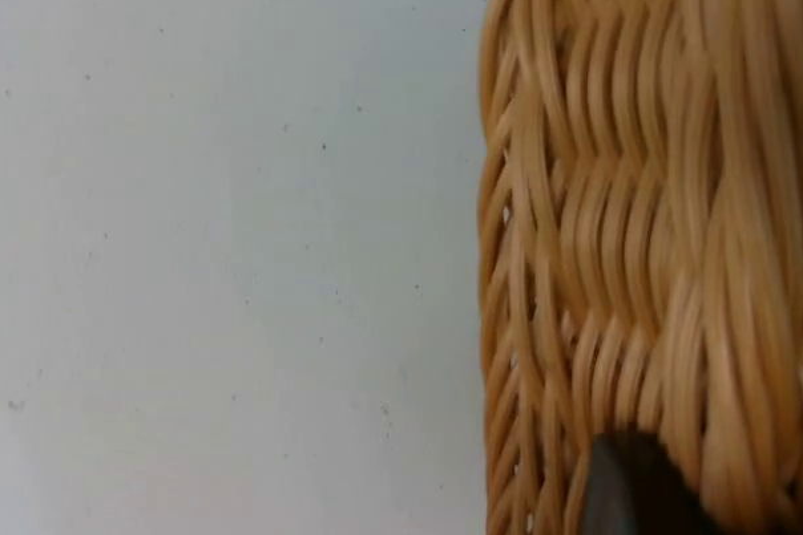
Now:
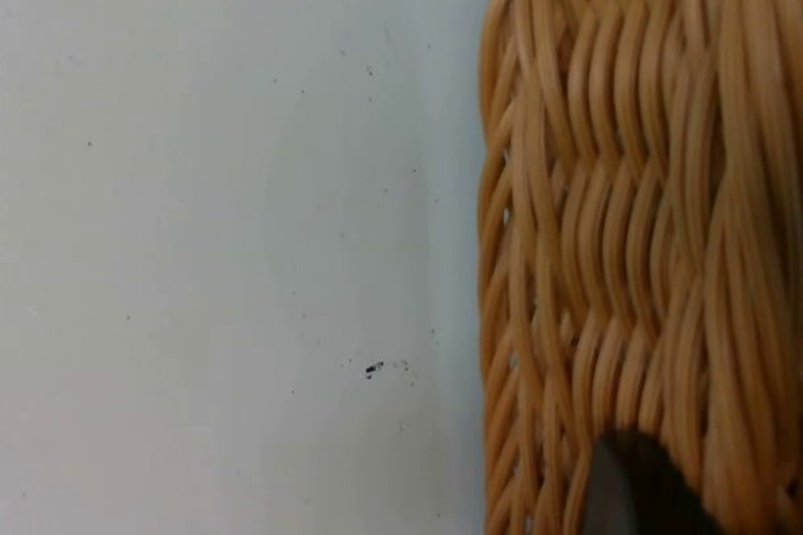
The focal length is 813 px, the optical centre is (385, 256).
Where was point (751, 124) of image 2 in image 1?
moved
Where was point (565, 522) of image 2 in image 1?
moved
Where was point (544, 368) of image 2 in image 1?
moved
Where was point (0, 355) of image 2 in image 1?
out of view
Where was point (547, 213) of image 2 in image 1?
moved
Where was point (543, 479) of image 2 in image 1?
moved
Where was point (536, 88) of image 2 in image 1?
moved
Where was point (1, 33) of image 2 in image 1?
[30, 486]
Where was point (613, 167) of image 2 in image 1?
moved
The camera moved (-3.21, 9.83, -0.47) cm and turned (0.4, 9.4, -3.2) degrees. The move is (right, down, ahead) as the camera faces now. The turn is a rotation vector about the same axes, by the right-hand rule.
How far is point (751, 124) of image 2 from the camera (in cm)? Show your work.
Match in image 1: it moved, so can't triangulate
Depth by eye ~ 10.1 cm
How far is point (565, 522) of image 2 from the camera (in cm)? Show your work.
Match in image 1: it moved, so can't triangulate
Depth by eye ~ 14.4 cm
